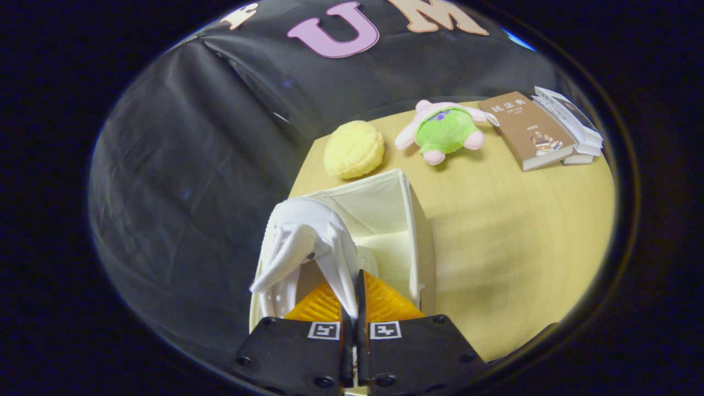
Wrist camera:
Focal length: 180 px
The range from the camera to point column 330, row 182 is 19.4 inches.
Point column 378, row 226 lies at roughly 10.8 inches from the camera.
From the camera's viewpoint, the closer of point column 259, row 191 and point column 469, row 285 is point column 469, row 285.
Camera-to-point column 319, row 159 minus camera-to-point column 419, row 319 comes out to 21.4 inches.
